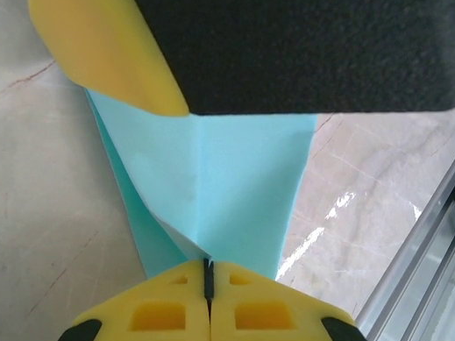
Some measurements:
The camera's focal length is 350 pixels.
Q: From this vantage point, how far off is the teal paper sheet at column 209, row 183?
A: 10.8 centimetres
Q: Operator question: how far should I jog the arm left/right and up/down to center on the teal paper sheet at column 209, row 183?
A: left: 0.0 centimetres; up: 1.6 centimetres
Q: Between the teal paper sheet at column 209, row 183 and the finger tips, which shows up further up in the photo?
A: the teal paper sheet at column 209, row 183
